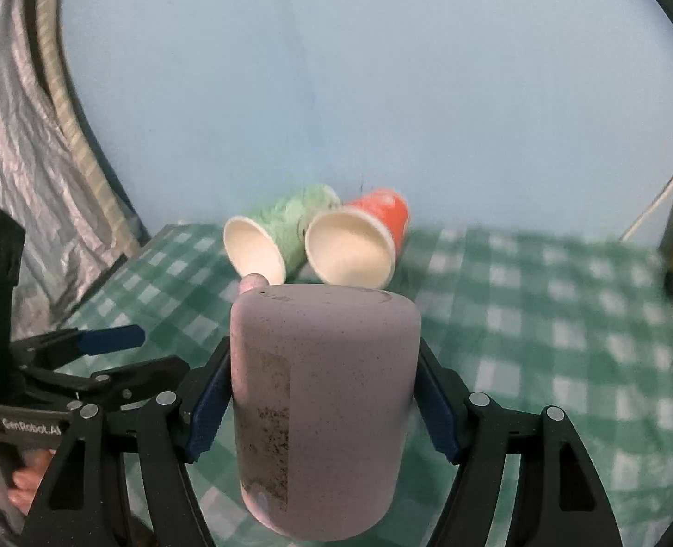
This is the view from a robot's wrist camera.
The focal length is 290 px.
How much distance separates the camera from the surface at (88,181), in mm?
416 mm

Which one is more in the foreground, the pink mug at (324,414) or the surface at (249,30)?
the pink mug at (324,414)

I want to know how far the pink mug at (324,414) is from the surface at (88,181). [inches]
27 in

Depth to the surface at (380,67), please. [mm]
238 mm

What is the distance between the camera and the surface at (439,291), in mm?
256 mm

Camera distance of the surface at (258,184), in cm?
39 cm

